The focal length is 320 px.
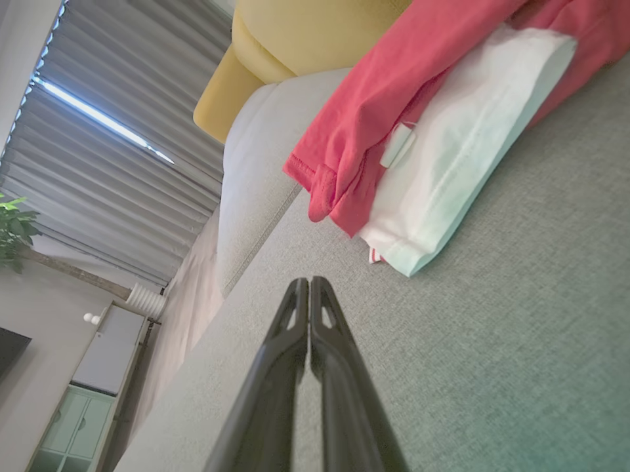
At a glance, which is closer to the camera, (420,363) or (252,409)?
(252,409)

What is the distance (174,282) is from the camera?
11.818 ft

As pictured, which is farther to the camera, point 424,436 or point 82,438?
point 82,438

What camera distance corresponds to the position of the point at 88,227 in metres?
3.504

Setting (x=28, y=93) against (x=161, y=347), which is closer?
(x=161, y=347)

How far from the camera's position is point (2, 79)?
2.815m

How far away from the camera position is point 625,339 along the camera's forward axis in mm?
100

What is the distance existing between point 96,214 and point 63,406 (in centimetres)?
225.0

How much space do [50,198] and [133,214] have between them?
0.814 meters

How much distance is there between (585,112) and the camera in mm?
149

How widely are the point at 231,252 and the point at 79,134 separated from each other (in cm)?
346.9

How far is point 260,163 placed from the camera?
29.59 inches

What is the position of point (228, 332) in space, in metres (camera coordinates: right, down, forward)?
(-0.095, 0.105, 0.345)

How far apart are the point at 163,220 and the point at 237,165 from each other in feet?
9.853

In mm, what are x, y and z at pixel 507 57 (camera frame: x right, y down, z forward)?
(89, -83, 155)

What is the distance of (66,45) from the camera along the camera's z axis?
2.901 m

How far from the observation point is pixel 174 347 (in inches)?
83.14

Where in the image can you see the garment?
(430, 124)
